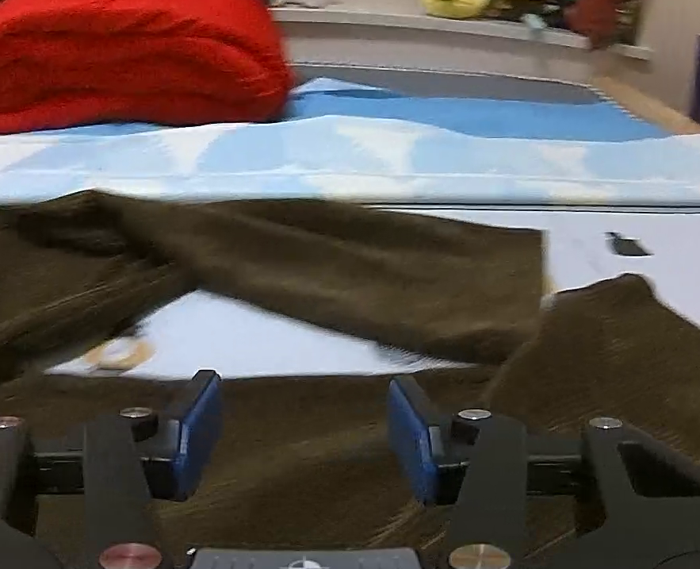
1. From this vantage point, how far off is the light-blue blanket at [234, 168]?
79 cm.
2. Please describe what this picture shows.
An open black gripper with blue pads is held over a dark brown piece of fabric spread on a white surface, with blue bedding and a bulky red fabric item behind it.
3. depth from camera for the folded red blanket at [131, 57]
81 cm.
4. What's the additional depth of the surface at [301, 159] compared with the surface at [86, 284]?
34 cm.
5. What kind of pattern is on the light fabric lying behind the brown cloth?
Pale blue and white patches
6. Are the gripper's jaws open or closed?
Open
